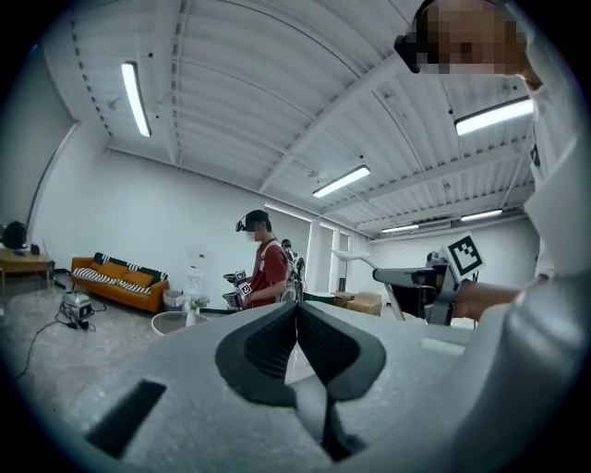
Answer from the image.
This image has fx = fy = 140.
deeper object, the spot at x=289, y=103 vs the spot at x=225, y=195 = The spot at x=225, y=195.
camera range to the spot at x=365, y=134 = 1.5 metres.
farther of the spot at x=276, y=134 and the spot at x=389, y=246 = The spot at x=389, y=246.
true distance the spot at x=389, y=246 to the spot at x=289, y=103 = 5.4 metres.
